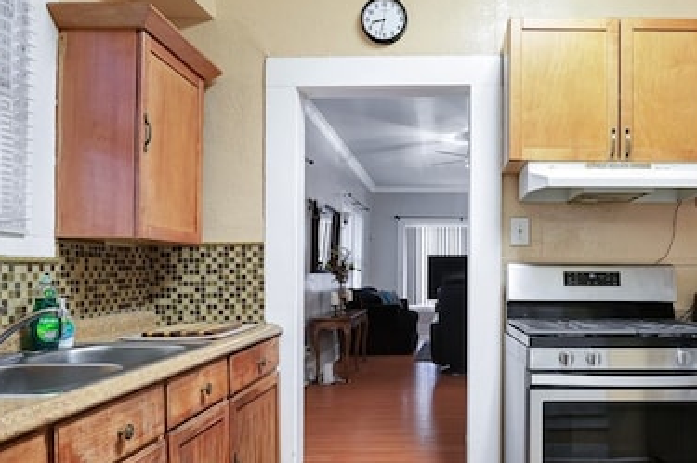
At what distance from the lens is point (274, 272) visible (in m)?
2.66

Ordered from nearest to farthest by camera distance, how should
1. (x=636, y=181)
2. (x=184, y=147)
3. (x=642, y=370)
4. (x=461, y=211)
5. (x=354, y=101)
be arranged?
(x=642, y=370), (x=636, y=181), (x=184, y=147), (x=354, y=101), (x=461, y=211)

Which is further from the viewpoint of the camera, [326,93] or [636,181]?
[326,93]

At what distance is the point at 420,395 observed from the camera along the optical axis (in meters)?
4.88

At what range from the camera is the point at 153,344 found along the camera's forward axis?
2107 millimetres

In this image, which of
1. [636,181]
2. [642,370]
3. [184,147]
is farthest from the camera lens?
[184,147]

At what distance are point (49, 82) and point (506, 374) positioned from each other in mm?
2052

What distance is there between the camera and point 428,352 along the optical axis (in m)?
7.46

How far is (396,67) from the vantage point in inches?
103

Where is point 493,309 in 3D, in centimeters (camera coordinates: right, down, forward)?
(65, 35, 249)

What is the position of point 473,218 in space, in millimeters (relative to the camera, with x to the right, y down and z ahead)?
(569, -57, 2540)

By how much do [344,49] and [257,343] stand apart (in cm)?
137

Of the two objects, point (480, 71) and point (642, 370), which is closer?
point (642, 370)

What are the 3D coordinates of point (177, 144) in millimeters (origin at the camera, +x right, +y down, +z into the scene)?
(-669, -343, 2426)

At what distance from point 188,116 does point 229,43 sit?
0.48m

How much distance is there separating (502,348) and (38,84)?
2021 millimetres

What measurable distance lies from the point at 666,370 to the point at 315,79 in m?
1.89

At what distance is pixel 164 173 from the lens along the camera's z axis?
2320mm

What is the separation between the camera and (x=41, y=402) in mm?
1148

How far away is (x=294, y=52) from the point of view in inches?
107

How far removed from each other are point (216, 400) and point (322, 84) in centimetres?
146

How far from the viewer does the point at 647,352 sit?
177cm

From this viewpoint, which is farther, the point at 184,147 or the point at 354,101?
the point at 354,101
